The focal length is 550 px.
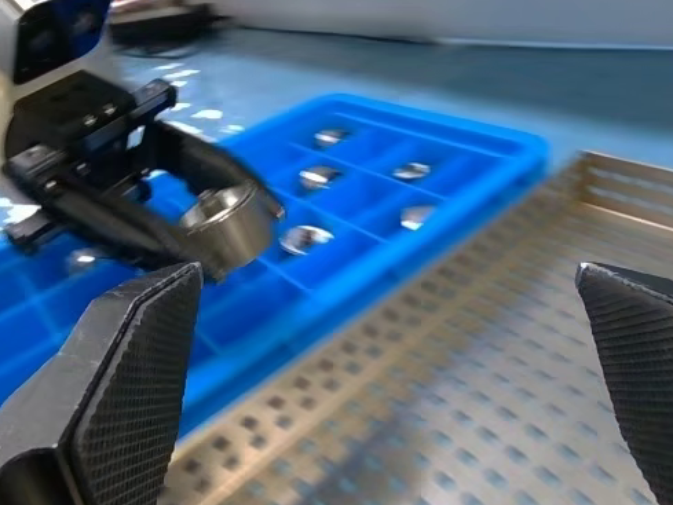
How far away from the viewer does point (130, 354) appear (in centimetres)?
7.0

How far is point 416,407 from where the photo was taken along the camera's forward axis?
253 mm

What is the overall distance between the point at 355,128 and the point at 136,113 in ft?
0.818

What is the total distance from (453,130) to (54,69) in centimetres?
26.4

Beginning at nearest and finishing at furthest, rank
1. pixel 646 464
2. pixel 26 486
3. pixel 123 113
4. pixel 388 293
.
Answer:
pixel 26 486, pixel 646 464, pixel 123 113, pixel 388 293

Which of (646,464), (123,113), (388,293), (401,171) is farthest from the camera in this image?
(401,171)

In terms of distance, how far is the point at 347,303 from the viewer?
0.878 ft

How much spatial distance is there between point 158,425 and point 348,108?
405 millimetres

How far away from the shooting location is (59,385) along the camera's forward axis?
63mm

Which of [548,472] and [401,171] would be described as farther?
[401,171]

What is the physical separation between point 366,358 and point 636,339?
0.618 feet

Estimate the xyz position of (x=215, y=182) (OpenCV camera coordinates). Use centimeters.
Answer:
(-5.3, -3.1, 23.4)

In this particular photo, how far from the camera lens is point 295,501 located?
226 mm

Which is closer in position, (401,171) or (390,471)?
(390,471)

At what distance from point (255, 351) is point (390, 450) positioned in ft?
0.239

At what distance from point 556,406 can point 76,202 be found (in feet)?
0.724

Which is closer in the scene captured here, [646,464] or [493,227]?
[646,464]

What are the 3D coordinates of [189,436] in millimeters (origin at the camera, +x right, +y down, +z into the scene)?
(-63, 79, 233)

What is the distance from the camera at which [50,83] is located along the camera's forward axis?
0.218m

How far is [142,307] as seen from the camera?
7.7 centimetres

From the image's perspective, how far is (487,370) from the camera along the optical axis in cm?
26.5

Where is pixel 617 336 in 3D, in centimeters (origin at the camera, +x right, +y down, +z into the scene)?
(4.8, 1.4, 9.3)

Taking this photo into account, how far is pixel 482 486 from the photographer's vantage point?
0.729ft
